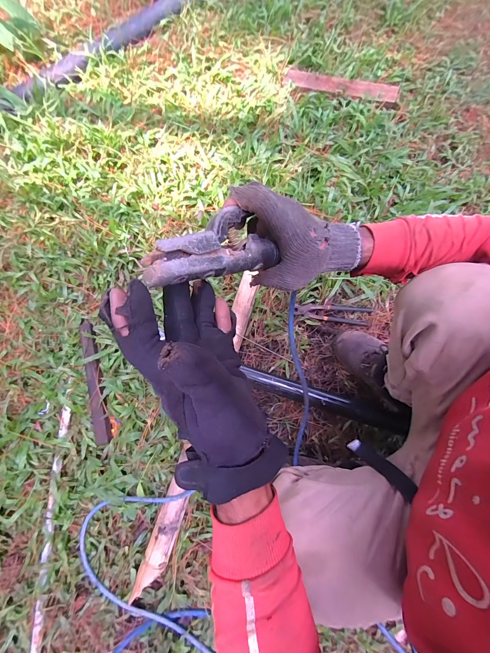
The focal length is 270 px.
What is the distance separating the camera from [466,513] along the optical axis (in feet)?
0.689

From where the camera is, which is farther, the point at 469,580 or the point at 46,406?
the point at 46,406

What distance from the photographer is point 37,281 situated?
81.6cm

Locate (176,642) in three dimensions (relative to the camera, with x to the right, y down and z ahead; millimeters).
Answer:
(-148, 683, 571)

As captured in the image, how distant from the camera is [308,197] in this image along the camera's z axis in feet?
2.756

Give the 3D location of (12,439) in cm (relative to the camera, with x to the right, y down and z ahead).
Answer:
(-59.1, 29.0, 69.9)

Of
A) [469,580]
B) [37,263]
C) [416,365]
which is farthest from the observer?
[37,263]

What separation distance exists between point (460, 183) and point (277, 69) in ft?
2.534

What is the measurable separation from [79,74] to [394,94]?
3.743 ft

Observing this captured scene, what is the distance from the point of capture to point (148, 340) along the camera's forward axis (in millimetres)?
216

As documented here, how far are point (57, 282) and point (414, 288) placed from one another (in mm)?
915

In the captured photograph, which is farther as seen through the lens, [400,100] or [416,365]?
[400,100]

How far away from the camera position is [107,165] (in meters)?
0.939

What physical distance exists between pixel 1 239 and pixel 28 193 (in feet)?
0.556

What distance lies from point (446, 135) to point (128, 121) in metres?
1.079

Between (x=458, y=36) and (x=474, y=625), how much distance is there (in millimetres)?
1731

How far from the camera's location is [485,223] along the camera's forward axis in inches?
13.34

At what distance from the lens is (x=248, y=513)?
221 millimetres

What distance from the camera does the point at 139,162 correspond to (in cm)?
90.6

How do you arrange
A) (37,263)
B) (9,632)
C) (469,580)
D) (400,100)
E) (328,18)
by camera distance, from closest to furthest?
(469,580), (9,632), (37,263), (400,100), (328,18)

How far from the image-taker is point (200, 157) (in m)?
0.933

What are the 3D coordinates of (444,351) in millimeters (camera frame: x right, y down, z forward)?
(242, 31, 328)
